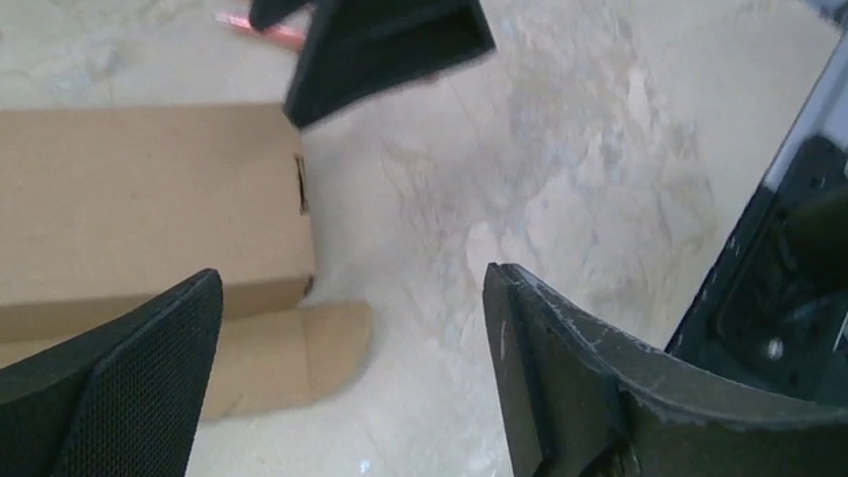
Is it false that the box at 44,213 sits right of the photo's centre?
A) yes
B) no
A) yes
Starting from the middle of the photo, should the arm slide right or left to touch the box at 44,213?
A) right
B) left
B) left
